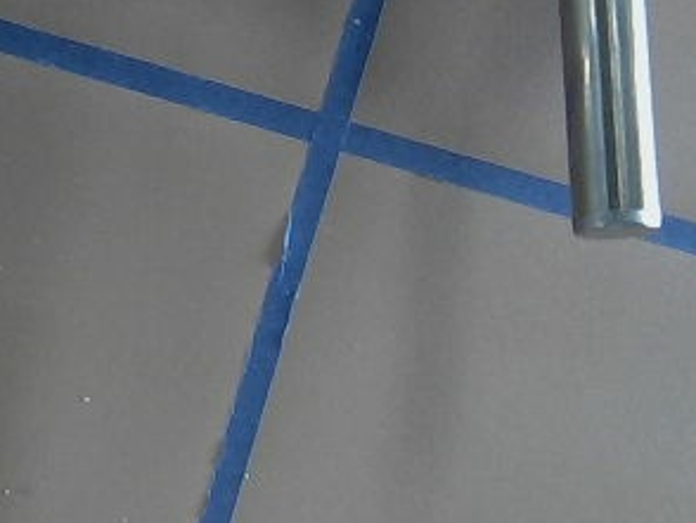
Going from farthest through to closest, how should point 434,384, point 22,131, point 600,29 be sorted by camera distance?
point 434,384
point 22,131
point 600,29

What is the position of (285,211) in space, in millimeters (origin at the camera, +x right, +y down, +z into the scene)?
(-20, -16, 352)

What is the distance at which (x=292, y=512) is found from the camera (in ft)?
1.16

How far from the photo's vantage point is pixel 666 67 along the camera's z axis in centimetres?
37.3

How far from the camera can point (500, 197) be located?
0.36 metres

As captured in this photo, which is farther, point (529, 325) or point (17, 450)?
point (529, 325)

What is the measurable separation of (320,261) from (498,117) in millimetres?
73

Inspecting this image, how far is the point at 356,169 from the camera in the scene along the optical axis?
0.36m

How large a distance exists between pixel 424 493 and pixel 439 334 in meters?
0.05

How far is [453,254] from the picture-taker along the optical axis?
0.36m

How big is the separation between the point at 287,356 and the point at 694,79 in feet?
0.52

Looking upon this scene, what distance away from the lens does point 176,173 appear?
0.35 m

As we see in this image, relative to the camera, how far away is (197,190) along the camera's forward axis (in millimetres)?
347

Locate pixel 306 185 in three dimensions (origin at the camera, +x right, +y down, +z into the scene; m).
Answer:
(-0.013, -0.024, 0.353)

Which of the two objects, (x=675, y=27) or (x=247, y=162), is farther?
(x=675, y=27)

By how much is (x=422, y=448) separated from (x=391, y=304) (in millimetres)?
48

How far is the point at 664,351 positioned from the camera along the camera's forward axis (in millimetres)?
374

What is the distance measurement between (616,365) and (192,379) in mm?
139

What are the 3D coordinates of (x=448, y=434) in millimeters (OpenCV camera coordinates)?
(33, 57, 362)

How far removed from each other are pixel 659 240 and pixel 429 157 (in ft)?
0.26

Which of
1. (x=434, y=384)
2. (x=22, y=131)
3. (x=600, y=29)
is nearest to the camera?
(x=600, y=29)

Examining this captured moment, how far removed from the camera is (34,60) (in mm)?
338
